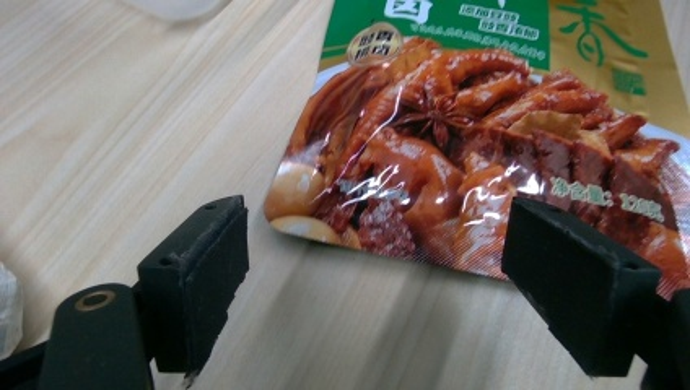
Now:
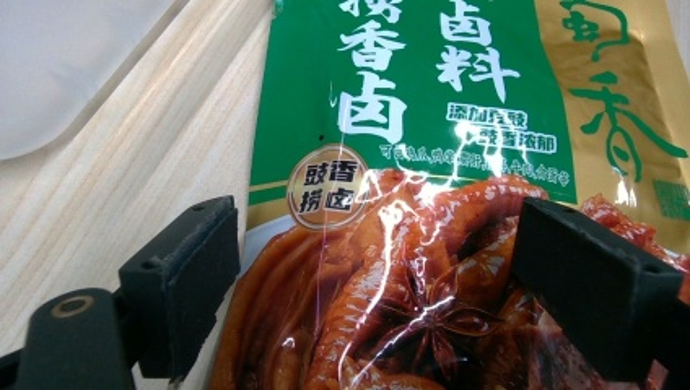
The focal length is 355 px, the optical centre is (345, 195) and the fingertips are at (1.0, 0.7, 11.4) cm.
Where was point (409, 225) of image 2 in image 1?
[426, 65]
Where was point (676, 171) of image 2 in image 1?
[633, 65]
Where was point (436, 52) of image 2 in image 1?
out of view
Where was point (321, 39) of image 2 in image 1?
out of view
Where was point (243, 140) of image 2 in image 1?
[321, 24]
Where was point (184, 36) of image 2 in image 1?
out of view
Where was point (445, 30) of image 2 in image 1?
out of view
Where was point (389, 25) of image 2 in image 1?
out of view
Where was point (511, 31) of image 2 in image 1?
out of view
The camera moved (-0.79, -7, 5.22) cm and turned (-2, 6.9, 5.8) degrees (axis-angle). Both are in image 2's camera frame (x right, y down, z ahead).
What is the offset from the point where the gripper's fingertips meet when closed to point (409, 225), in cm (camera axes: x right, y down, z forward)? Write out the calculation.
Same point in image 1: (426, 65)
Lens distortion: small
With the camera's turn undone = (426, 65) rotated by (2, -6.9, -5.8) degrees = (369, 48)
Disparity in y = 48 - 225 = -177 px
Pixels from centre = 48 - 195 = -147 px
Depth = (focal length * move down - pixels from centre * move ahead) / disparity = (355 * (-7) - (-147) * 5.22) / (-177) = (-2485 - (-767.34)) / (-177) = -1717.66 / (-177) = 9.7 cm
Right of the camera = (x - centre x) * depth / focal length = (409 - 345) * 9.7 / 355 = 1.7 cm
Down from the camera = (y - centre y) * depth / focal length = (225 - 195) * 9.7 / 355 = 0.8 cm
Offset = (right, down, depth) - fingertips = (1.7, 0.8, 9.7) - (1.0, 0.7, 11.4) = (0.7, 0.1, -1.7) cm
Between the fingers? yes
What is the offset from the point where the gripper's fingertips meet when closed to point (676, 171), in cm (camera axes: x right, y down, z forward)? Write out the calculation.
Same point in image 1: (633, 65)
Lens distortion: small
With the camera's turn undone = (633, 65) rotated by (2, -6.9, -5.8) degrees = (558, 37)
Disparity in y = 37 - 171 = -134 px
Pixels from centre = 37 - 195 = -158 px
Depth = (focal length * move down - pixels from centre * move ahead) / disparity = (355 * (-7) - (-158) * 5.22) / (-134) = (-2485 - (-824.76)) / (-134) = -1660.24 / (-134) = 12.4 cm
Right of the camera = (x - centre x) * depth / focal length = (676 - 345) * 12.4 / 355 = 11.6 cm
Down from the camera = (y - centre y) * depth / focal length = (171 - 195) * 12.4 / 355 = -0.8 cm
Offset = (right, down, depth) - fingertips = (11.6, -0.8, 12.4) - (1.0, 0.7, 11.4) = (10.6, -1.5, 1.0) cm
Between the fingers? no
